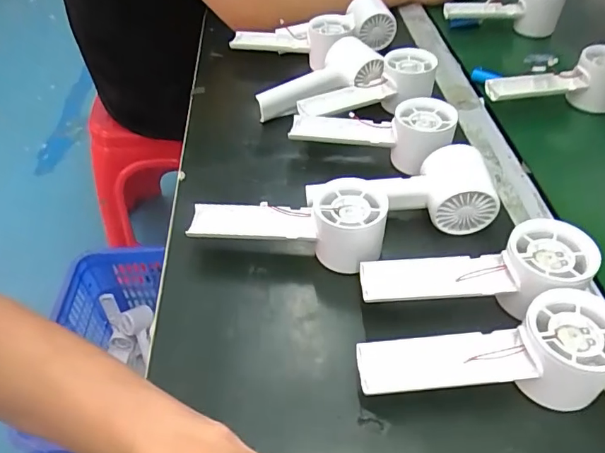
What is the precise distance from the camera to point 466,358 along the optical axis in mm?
314

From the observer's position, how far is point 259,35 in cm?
64.7

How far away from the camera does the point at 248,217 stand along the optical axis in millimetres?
418

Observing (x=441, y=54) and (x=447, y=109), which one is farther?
(x=441, y=54)

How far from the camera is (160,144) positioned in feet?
3.485

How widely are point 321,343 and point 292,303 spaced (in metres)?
0.041

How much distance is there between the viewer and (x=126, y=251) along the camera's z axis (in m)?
1.045

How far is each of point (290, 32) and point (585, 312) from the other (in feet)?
1.596

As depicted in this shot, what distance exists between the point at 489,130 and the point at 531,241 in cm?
22.1

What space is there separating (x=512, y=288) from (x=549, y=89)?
0.316 meters

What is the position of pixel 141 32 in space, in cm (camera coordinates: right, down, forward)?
(-22.6, -27.4, 68.9)

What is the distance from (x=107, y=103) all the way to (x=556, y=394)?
0.917 meters

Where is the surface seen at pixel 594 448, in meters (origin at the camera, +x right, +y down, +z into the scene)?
(0.176, 0.134, 0.300)

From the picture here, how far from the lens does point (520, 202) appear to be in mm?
460

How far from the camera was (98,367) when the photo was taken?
30.2cm

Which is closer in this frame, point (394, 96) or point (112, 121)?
point (394, 96)

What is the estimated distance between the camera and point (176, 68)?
722 mm

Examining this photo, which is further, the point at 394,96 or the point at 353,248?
the point at 394,96

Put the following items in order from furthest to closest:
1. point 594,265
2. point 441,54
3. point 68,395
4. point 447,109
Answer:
point 441,54 → point 447,109 → point 594,265 → point 68,395

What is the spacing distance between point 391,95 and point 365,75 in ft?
0.131

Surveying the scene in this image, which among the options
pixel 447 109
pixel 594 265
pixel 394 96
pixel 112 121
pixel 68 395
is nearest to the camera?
pixel 68 395

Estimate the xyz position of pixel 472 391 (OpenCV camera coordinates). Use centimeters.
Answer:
(11.1, 10.8, 32.3)

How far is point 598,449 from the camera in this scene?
11.81 inches
